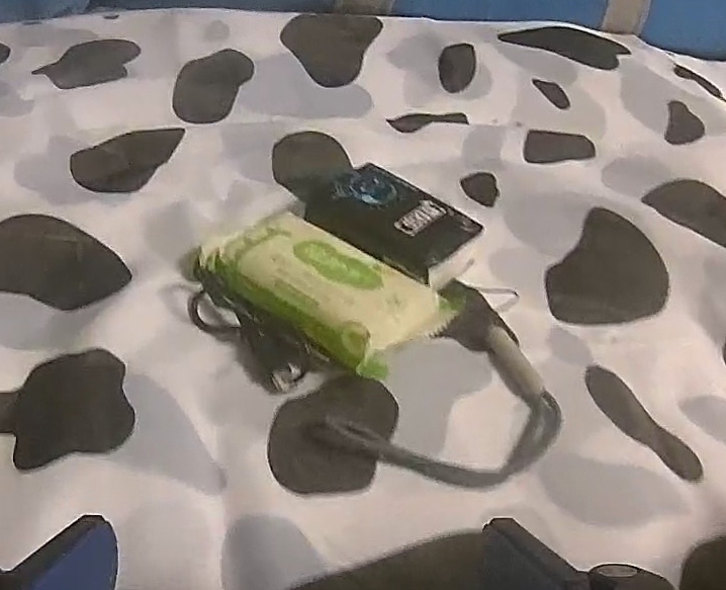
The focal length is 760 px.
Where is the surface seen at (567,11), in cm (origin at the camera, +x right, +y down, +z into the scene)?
(16.7, -22.9, 56.3)

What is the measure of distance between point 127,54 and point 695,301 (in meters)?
0.368

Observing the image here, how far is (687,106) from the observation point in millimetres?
490

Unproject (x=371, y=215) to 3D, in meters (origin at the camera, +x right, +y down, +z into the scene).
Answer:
(0.004, -0.037, 0.345)

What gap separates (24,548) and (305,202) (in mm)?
226

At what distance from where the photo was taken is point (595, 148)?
18.18 inches

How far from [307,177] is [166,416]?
0.571 feet

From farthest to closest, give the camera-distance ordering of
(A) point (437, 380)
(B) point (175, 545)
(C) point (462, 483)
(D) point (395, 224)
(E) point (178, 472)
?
(D) point (395, 224)
(A) point (437, 380)
(C) point (462, 483)
(E) point (178, 472)
(B) point (175, 545)

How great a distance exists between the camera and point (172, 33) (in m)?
0.471

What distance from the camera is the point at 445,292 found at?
34.6 centimetres

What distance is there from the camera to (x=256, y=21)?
50.9cm

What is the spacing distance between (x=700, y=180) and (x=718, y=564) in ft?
0.898

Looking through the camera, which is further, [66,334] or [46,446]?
[66,334]

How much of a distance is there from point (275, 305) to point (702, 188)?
0.969ft

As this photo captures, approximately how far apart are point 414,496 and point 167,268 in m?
0.150

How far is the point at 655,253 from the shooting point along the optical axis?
383 mm

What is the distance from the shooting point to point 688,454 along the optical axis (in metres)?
0.292

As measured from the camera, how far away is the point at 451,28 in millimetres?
538

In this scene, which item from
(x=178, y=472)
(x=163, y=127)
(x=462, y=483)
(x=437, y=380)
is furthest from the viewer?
(x=163, y=127)

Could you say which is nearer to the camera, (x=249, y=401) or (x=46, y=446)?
(x=46, y=446)

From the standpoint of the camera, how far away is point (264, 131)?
415 mm

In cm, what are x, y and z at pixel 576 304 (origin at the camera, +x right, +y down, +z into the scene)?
(10.4, 0.3, 35.6)

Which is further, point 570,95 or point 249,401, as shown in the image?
point 570,95
